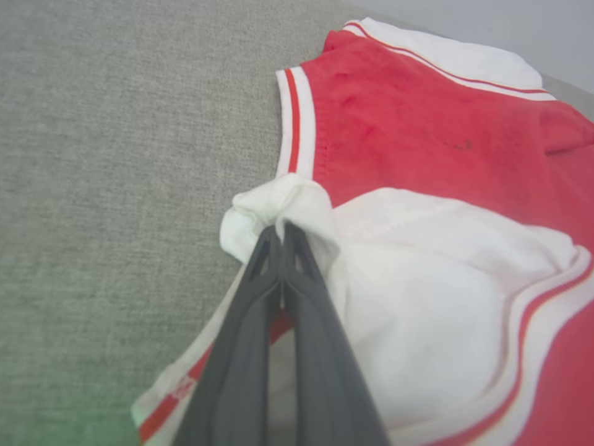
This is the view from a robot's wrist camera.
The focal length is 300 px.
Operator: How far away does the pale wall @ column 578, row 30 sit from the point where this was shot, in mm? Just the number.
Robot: 467
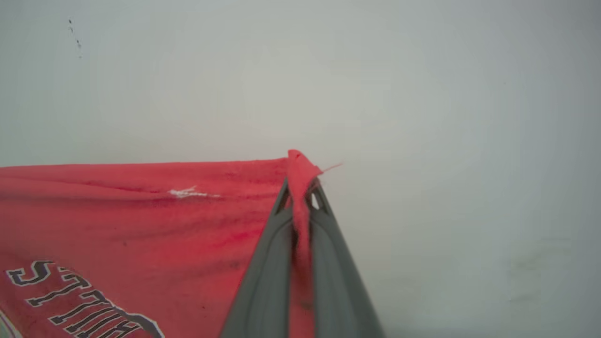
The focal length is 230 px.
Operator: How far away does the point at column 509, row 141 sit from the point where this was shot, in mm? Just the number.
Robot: 288
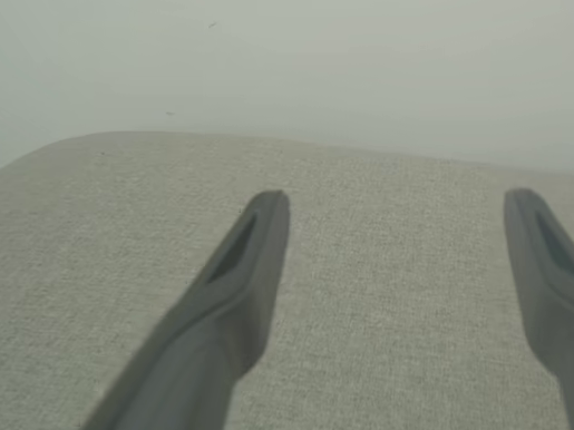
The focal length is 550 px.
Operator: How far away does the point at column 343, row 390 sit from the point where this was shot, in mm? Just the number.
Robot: 242
